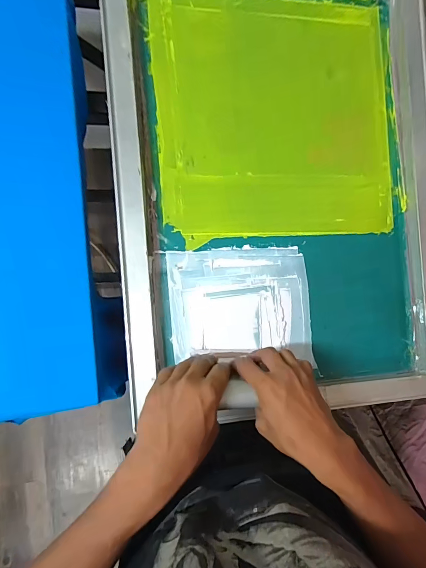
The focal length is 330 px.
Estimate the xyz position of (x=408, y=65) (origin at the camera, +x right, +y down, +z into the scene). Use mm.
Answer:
(305, -329, 520)

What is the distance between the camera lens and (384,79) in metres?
0.531

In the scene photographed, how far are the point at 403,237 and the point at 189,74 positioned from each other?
395 millimetres

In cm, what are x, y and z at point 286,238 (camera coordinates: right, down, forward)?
(11.4, -6.3, 48.7)

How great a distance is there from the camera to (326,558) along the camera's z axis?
206 mm

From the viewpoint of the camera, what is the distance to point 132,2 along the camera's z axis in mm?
525

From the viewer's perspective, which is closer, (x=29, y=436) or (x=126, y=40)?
(x=126, y=40)

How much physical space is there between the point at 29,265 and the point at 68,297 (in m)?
0.074

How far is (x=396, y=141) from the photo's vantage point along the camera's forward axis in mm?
517

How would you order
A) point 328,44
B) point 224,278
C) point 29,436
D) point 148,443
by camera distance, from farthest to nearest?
point 29,436 > point 328,44 > point 224,278 > point 148,443

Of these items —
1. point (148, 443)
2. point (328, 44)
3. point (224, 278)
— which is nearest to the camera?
point (148, 443)

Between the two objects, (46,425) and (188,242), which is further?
(46,425)

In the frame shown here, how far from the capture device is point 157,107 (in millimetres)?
508

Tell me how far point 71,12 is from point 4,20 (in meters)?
0.111

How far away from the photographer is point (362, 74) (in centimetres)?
53.3

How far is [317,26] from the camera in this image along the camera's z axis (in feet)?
1.772

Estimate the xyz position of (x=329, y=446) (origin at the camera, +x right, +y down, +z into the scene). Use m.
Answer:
(0.110, 0.153, 0.275)

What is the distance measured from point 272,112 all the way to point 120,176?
0.796ft

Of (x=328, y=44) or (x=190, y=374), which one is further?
(x=328, y=44)

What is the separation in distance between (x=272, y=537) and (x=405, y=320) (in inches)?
15.27

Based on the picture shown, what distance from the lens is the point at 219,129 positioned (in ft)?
1.673

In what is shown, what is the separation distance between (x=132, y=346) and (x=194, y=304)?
100 mm

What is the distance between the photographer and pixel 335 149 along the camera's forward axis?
0.511 meters
